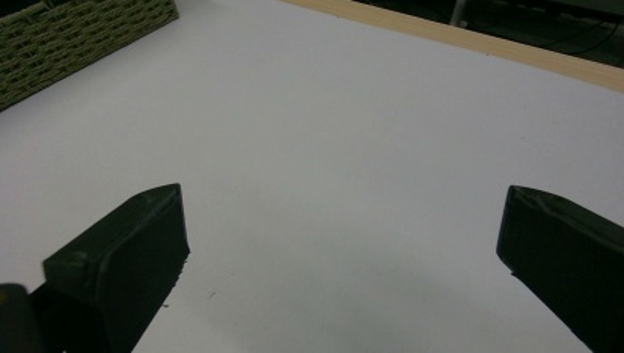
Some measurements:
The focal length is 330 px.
The camera sees the spot at pixel <362, 94> at a depth of 13.6 inches.
For the spot at pixel <469, 130> versus the spot at pixel <561, 328>, the deeper object is the spot at pixel <469, 130>.
Relative to the camera, the spot at pixel <458, 224> sits at a depth of 9.6 inches.
Relative to the camera, the spot at pixel <501, 76> is deeper than the spot at pixel <14, 251> by 4.7 inches.
The distance from the spot at pixel <458, 224> to the spot at pixel <107, 177> is 11.5 inches.
Measured from the camera, the spot at pixel <107, 177> is 11.1 inches away.
